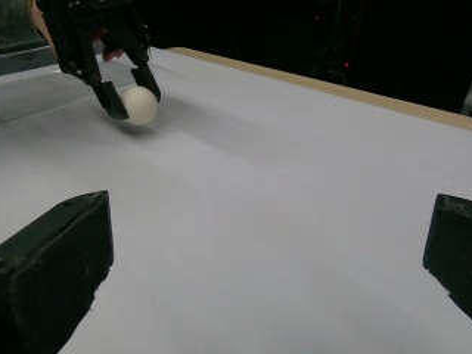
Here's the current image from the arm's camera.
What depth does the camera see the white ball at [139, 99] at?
About 323 mm.
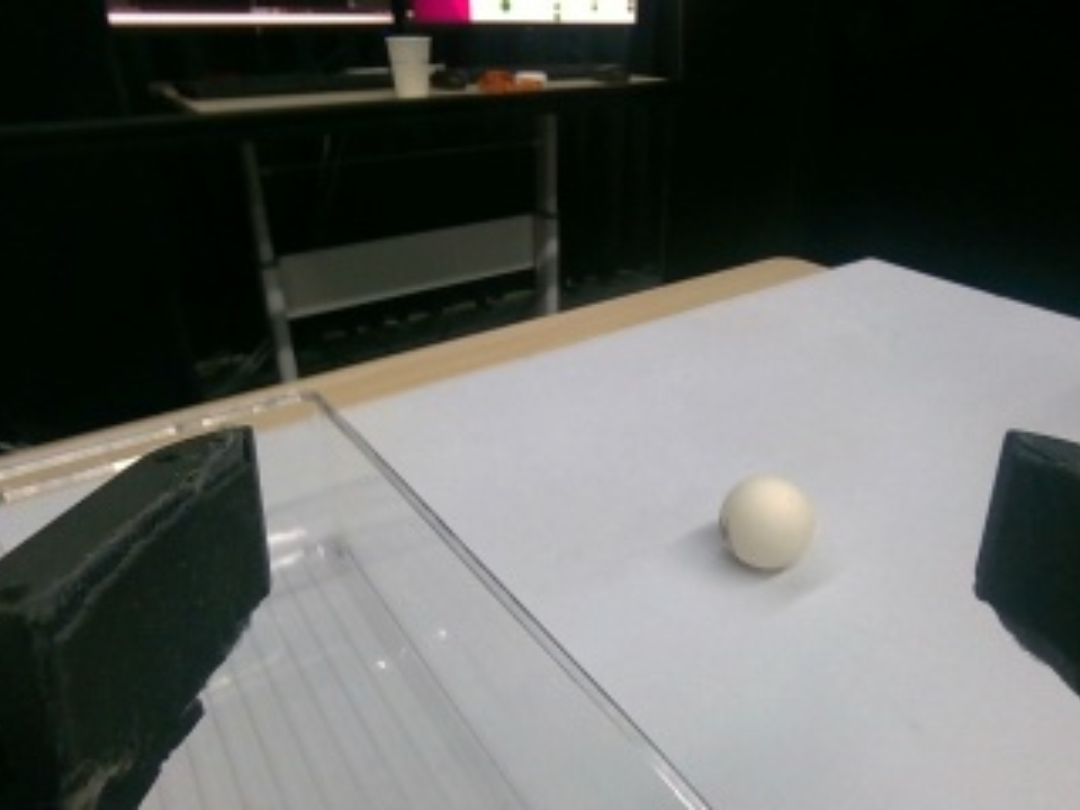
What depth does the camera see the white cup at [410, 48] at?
About 1265 mm.
